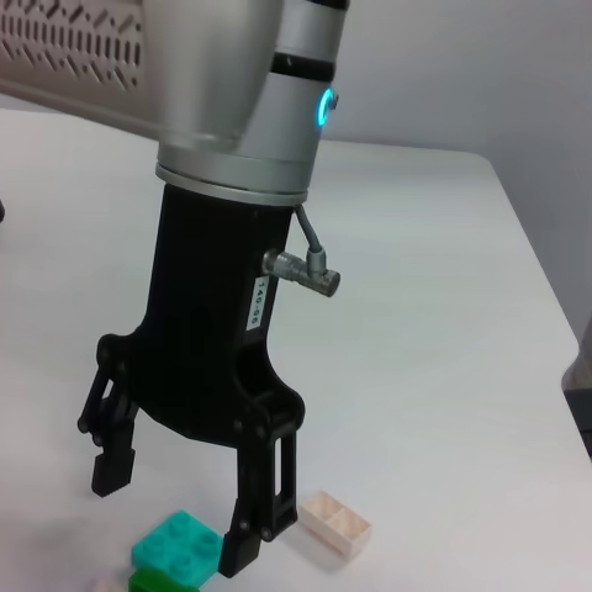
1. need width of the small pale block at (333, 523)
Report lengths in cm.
1.8 cm
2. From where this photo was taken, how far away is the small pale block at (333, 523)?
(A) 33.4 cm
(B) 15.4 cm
(A) 33.4 cm
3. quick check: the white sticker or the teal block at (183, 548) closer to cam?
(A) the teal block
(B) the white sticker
(B) the white sticker
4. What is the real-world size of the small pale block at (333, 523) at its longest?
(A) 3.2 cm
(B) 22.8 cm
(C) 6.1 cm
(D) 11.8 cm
(A) 3.2 cm
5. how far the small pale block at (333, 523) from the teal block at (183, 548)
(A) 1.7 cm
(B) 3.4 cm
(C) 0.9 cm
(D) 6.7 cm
(D) 6.7 cm
